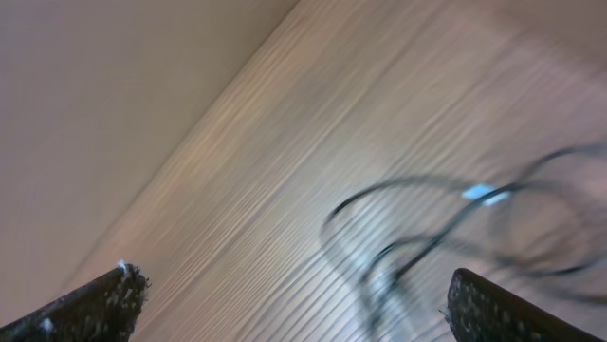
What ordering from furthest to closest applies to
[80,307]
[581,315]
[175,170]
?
[175,170] > [581,315] > [80,307]

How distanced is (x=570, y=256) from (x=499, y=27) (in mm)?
231

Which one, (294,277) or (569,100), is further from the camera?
(294,277)

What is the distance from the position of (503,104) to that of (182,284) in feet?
1.460

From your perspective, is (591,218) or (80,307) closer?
(80,307)

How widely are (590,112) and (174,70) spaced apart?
0.433 m

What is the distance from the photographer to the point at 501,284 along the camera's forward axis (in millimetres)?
280

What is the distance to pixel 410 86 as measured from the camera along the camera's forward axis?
0.344m

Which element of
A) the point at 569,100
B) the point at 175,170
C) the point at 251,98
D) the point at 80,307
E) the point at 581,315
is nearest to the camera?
the point at 80,307

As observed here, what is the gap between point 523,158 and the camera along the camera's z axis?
289mm

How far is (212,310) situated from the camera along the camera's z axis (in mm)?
398

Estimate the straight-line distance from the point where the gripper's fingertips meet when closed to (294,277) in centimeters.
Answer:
28.2

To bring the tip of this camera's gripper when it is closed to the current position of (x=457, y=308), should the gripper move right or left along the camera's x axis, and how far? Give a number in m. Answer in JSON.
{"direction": "right", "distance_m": 0.046}

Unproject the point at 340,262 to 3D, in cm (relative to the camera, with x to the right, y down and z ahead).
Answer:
(4.4, 10.4, 34.3)

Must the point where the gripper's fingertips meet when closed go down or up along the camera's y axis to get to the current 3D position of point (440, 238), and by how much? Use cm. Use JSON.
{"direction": "down", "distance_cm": 3.4}

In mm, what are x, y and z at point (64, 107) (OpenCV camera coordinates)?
(-248, -65, 321)

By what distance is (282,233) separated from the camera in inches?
14.85

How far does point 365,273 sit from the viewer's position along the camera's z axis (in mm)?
330

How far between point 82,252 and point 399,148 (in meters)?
0.499

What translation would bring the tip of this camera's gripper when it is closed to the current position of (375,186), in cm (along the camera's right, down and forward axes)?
(8.2, -1.6, 24.6)

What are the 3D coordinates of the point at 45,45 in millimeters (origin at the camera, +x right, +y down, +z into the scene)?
(-230, -112, 274)

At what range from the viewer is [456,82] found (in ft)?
1.064

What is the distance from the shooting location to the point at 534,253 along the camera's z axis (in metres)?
0.274

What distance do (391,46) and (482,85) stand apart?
0.110 metres

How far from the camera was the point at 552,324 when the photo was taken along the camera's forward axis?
0.062 metres

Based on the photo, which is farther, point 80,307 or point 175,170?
point 175,170

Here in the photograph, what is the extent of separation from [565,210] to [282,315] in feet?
0.995
